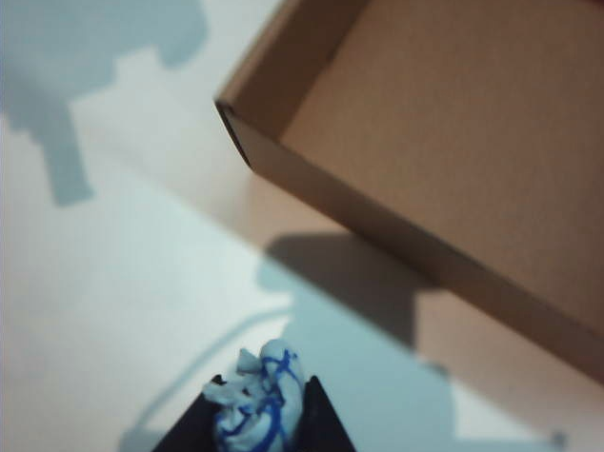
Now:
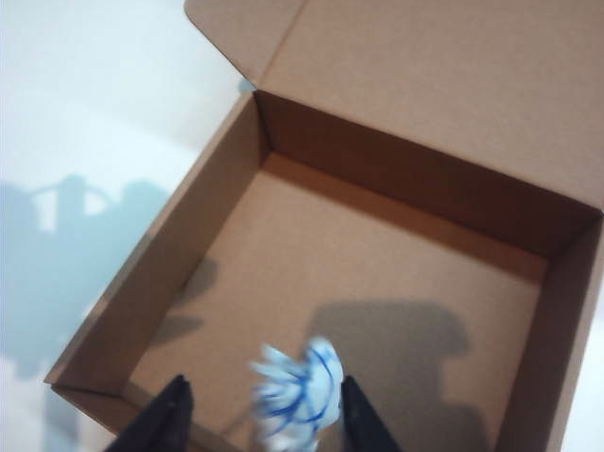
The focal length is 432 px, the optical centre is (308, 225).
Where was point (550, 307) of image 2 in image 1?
out of view
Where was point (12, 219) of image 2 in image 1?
out of view
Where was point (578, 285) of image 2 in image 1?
out of view
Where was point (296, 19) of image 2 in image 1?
out of view
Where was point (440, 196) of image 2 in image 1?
out of view
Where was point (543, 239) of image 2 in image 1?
out of view
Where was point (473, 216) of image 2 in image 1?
out of view
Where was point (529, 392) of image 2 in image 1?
out of view
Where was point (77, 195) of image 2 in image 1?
out of view
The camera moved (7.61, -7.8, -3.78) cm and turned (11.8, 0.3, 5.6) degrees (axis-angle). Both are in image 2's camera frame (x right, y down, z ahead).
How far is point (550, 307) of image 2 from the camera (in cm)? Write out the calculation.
Match in image 1: out of view, so can't triangulate
Estimated depth ≈ 22.9 cm
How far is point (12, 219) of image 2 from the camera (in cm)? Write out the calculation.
Match in image 1: out of view, so can't triangulate
Estimated depth ≈ 30.5 cm
